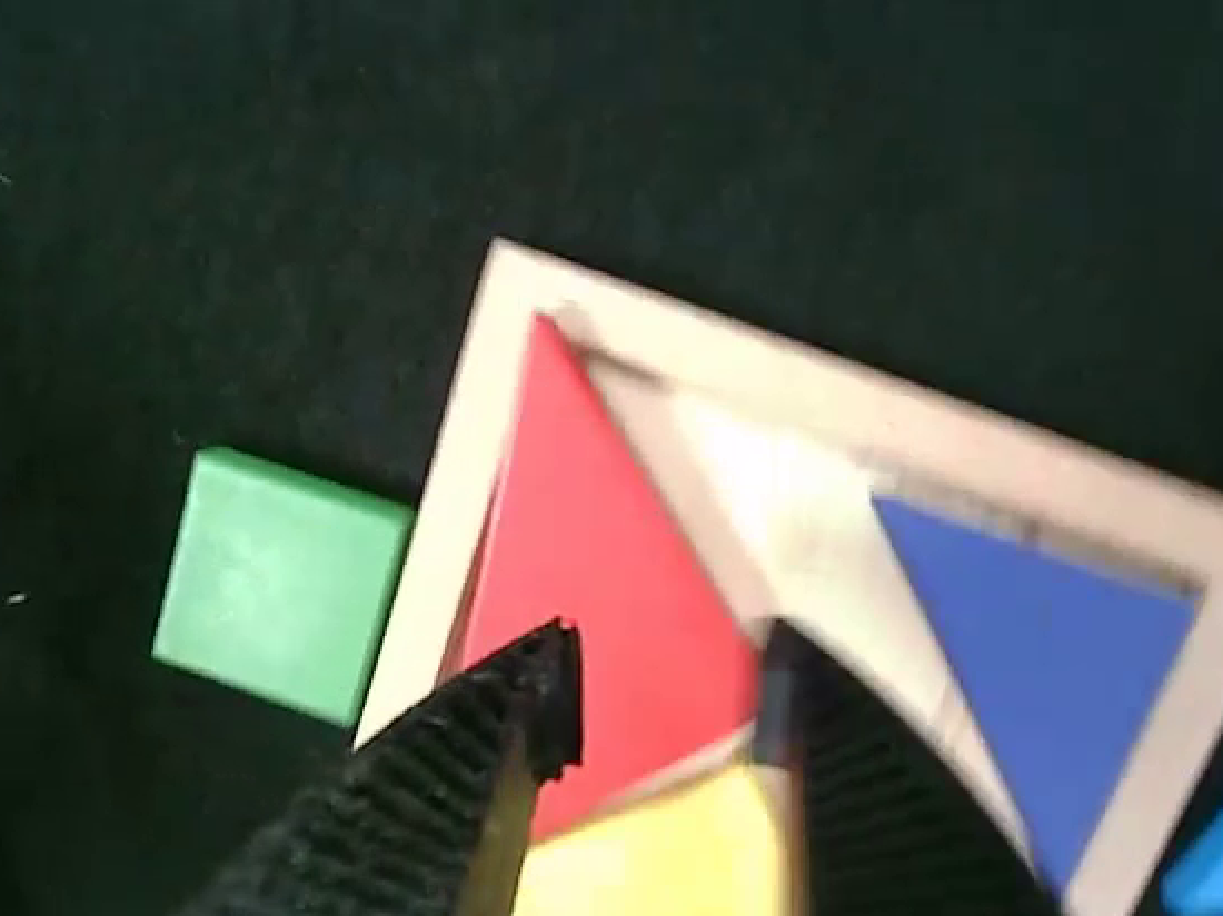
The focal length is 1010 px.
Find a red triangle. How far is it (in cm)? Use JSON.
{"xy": [588, 550], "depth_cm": 15.9}
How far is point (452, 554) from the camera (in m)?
0.16
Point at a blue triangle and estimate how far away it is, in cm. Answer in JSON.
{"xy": [1057, 645], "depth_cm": 15.3}
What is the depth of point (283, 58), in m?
0.16
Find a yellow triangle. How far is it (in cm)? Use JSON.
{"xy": [652, 908], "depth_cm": 17.1}
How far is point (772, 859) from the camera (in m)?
0.17
